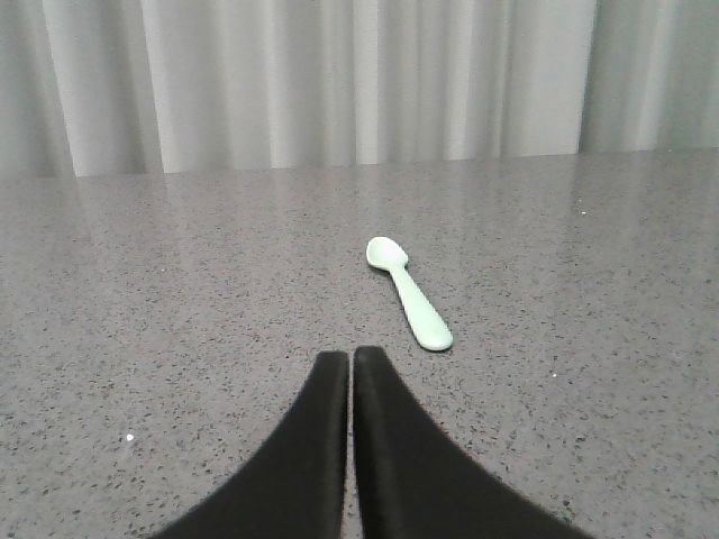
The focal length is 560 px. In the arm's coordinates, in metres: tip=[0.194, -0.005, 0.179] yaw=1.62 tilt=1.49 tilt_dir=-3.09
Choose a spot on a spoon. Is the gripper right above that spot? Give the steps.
Spoon: at (409, 294)
Where the gripper would land: below the image
Offset right in the image ~ 0.047 m
Offset up in the image ~ 0.238 m
Image right, in the arm's axes = (cos(yaw), sin(yaw)) = (cos(1.62), sin(1.62)) = (-0.049, 0.999)
Image up, in the arm's axes = (-sin(yaw), cos(yaw)) = (-0.999, -0.049)
Move = offset right * image right + offset up * image up = 0.047 * (-0.049, 0.999) + 0.238 * (-0.999, -0.049) = (-0.240, 0.035) m
New position = tip + move = (0.194, -0.005) + (-0.240, 0.035) = (-0.046, 0.030) m
Distance to move = sqrt((-0.240)**2 + 0.035**2) = 0.243 m
Lined up (within 0.02 m)? 0.243 >= 0.02, so no
